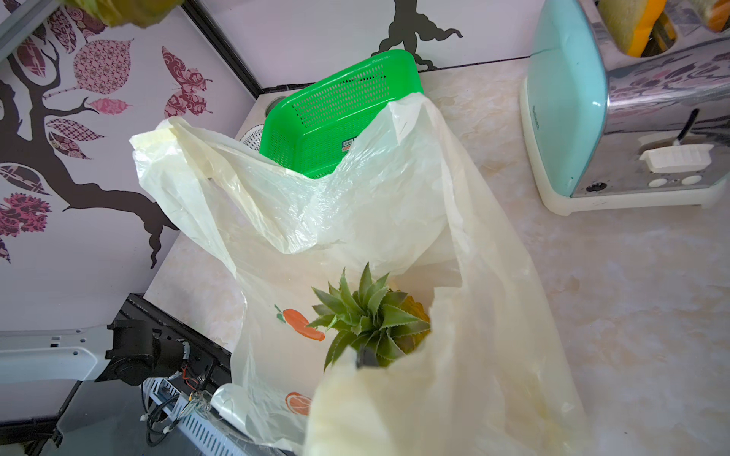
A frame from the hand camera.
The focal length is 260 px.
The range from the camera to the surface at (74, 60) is 56.1 centimetres.
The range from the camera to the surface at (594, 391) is 29.7 centimetres.
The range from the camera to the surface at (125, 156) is 66.5 centimetres.
